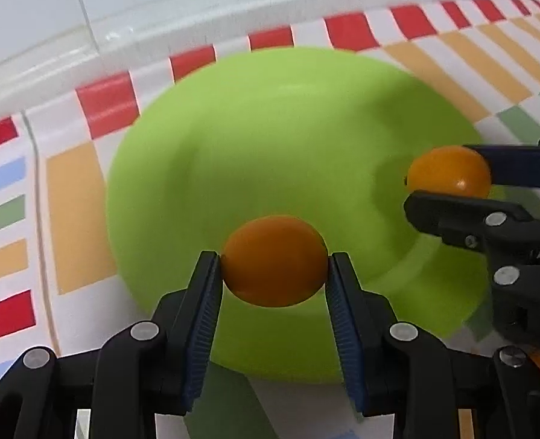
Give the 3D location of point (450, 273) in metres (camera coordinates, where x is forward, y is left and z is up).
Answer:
(0.160, -0.085, -0.028)

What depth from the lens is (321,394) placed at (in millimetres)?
148

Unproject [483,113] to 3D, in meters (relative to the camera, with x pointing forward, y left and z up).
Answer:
(0.236, -0.161, 0.074)

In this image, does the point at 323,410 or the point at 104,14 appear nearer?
the point at 323,410

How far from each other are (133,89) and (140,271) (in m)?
0.145

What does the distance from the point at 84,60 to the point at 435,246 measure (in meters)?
0.251

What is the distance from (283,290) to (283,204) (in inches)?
3.60

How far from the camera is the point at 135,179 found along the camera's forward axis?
0.626 ft

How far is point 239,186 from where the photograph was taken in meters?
0.201

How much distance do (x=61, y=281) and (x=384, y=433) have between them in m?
0.175

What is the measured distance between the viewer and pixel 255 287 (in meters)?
0.108

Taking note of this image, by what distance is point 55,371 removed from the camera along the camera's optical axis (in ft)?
0.216

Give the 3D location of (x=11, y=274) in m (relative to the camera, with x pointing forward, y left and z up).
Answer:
(0.179, 0.152, -0.038)

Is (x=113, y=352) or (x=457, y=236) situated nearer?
(x=113, y=352)

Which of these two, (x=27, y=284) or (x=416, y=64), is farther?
(x=416, y=64)

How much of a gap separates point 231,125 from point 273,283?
140 millimetres

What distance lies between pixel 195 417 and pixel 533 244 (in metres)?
0.143

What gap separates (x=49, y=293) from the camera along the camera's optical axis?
174 mm

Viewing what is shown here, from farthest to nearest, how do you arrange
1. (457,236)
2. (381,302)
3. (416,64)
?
(416,64) > (457,236) > (381,302)

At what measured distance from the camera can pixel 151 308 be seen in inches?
5.93

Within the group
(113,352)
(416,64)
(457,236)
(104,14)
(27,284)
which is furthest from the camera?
(416,64)

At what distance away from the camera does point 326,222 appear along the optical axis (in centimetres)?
18.9

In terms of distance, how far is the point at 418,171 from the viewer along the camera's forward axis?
0.146 m
